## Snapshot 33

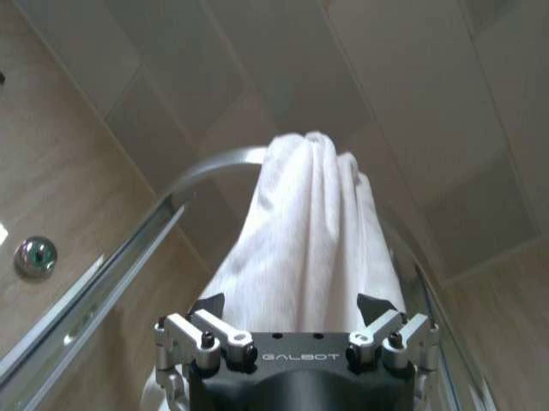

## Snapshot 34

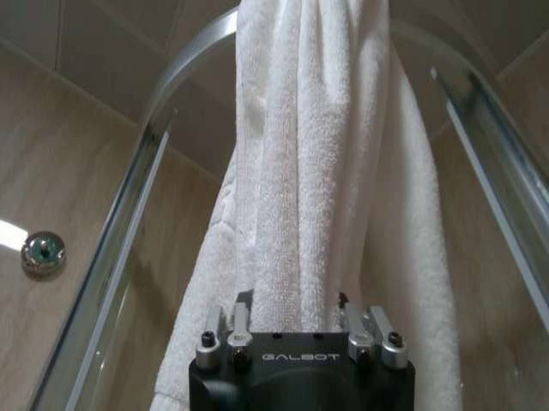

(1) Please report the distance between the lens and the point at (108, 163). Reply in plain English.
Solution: It's roughly 955 millimeters from the lens.
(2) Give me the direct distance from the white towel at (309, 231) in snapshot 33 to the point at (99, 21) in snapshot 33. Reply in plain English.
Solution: It comes to 1097 millimeters.
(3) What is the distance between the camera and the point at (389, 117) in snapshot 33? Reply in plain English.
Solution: I'd estimate 910 millimeters.
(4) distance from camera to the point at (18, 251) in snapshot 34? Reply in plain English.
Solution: The point at (18, 251) in snapshot 34 sits about 716 millimeters away.
